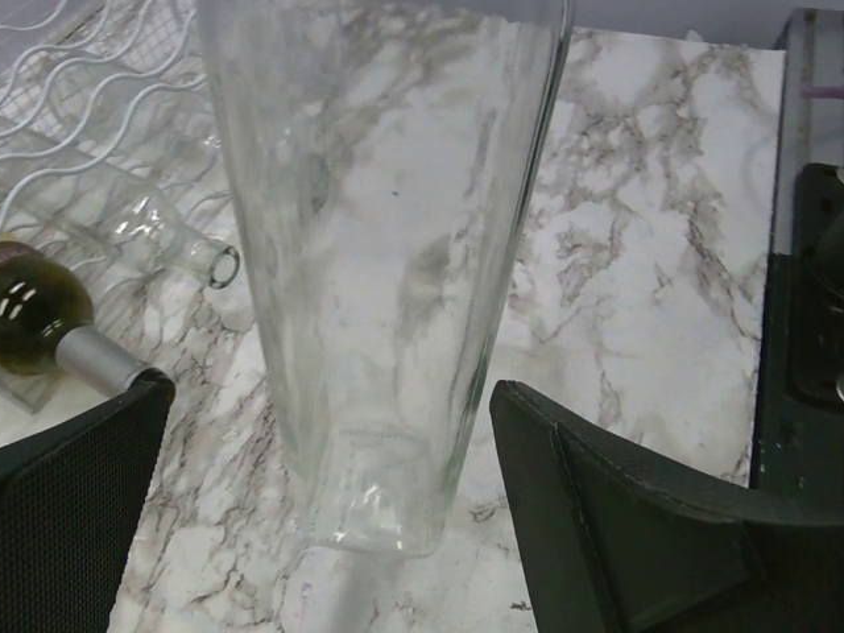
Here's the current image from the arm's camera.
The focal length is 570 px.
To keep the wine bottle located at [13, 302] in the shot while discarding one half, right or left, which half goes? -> Right.
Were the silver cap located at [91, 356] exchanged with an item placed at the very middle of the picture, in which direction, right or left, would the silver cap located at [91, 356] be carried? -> Right.
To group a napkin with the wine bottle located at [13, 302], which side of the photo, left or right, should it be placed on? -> Left.
